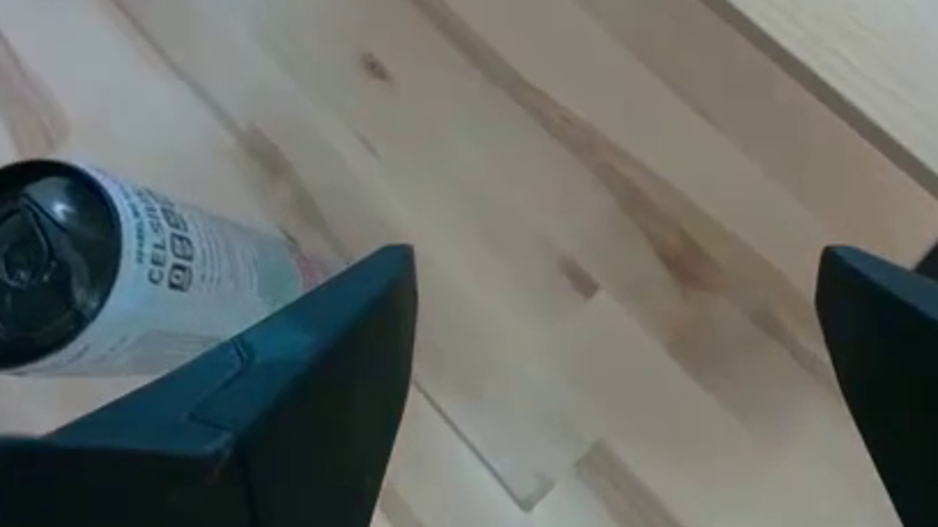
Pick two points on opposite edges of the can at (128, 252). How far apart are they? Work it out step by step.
Actual span ~ 5.3 cm
Endpoints: (128, 185), (128, 373)
Apparent span = 373 - 185 = 188 px
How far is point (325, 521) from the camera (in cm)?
7.5
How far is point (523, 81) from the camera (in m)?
0.361
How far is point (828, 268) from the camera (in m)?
0.106
